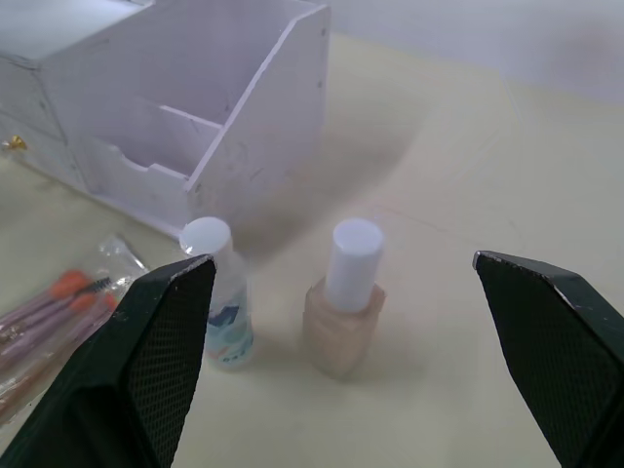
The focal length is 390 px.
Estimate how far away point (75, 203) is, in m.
0.329
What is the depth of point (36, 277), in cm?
27.2
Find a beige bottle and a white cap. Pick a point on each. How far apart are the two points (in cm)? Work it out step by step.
Beige bottle: at (345, 302), depth ≈ 18.7 cm
White cap: at (358, 238), depth ≈ 16.7 cm
Difference across the image ≈ 3.2 cm
Depth difference = 18.7 − 16.7 = 2.0 cm
Total distance = √(difference across the image² + depth difference²) = √(3.2² + 2.0²) = 3.8 cm
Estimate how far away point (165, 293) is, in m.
0.070
